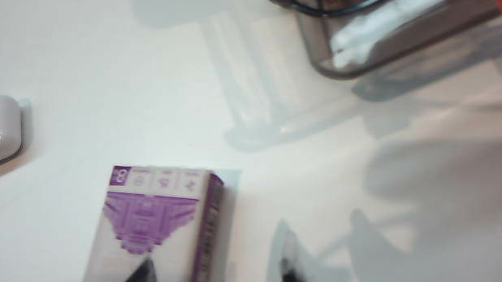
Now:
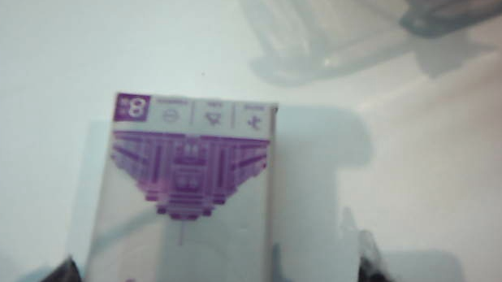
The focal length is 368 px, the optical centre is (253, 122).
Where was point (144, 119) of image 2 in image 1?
[124, 184]
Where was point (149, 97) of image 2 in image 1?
[130, 168]
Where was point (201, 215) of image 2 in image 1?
[145, 251]
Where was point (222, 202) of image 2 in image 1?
[160, 243]
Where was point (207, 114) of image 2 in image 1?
[160, 180]
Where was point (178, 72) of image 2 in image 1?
[173, 144]
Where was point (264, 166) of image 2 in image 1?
[191, 218]
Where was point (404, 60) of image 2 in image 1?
[351, 123]
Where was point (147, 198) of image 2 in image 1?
[116, 238]
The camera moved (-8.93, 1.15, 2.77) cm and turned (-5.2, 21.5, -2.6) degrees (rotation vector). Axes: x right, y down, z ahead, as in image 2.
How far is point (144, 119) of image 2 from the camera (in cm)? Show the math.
Same point in image 1: (124, 184)
Lens distortion: small
With the camera's turn undone = (124, 184) rotated by (5.2, -21.5, 2.6) degrees = (-65, 150)
Disparity in x = -65 − 144 = -209 px
Pixels from centre = -65 − 253 = -318 px
Depth = (focal length × move right − pixels from centre × move ahead) ÷ disparity = (368 × (-8.93) − (-318) × 2.77) ÷ (-209) = (-3286.24 − (-880.86)) ÷ (-209) = -2405.38 ÷ (-209) = 11.5 cm
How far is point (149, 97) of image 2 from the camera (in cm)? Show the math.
Same point in image 1: (130, 168)
Lens distortion: small
With the camera's turn undone = (130, 168) rotated by (5.2, -21.5, 2.6) degrees = (-56, 130)
Disparity in x = -56 − 149 = -205 px
Pixels from centre = -56 − 253 = -309 px
Depth = (focal length × move right − pixels from centre × move ahead) ÷ disparity = (368 × (-8.93) − (-309) × 2.77) ÷ (-205) = (-3286.24 − (-855.93)) ÷ (-205) = -2430.31 ÷ (-205) = 11.9 cm
